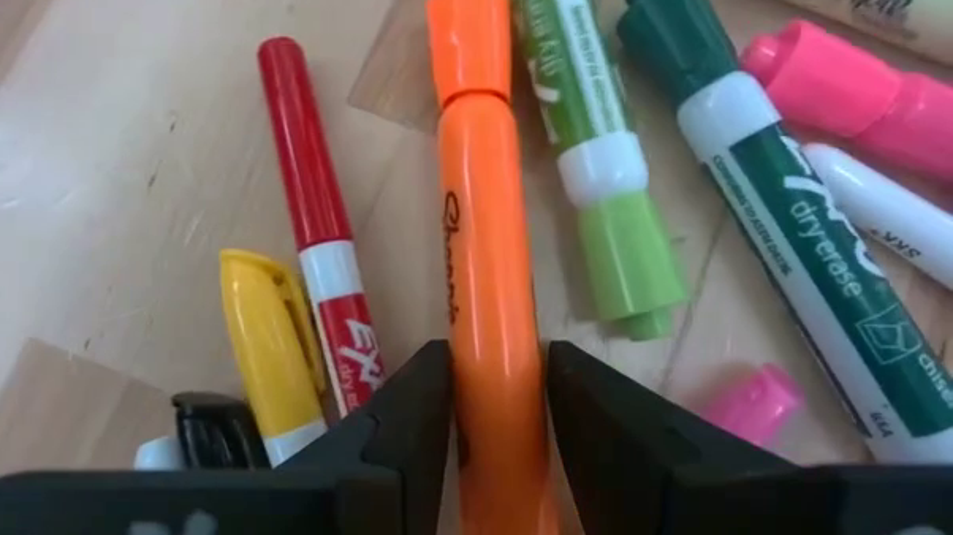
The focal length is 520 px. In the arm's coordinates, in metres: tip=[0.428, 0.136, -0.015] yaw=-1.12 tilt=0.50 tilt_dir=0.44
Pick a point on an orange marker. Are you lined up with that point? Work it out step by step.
Orange marker: at (475, 254)
Going straight down, the gripper lands at: (497, 357)
Offset right in the image ≈ -0.005 m
Offset up in the image ≈ 0.019 m
Image right, in the arm's axes = (cos(yaw), sin(yaw)) = (cos(-1.12), sin(-1.12)) = (0.436, -0.900)
Image up, in the arm's axes = (-sin(yaw), cos(yaw)) = (0.900, 0.436)
Move = offset right · image right + offset up · image up = -0.005 · (0.436, -0.900) + 0.019 · (0.900, 0.436) = (0.015, 0.013) m
New position = tip + move = (0.428, 0.136) + (0.015, 0.013) = (0.443, 0.149) m
Distance to move = √(0.015² + 0.013²) = 0.01985 m
Lined up (within 0.02 m)? 0.01985 < 0.02, so yes
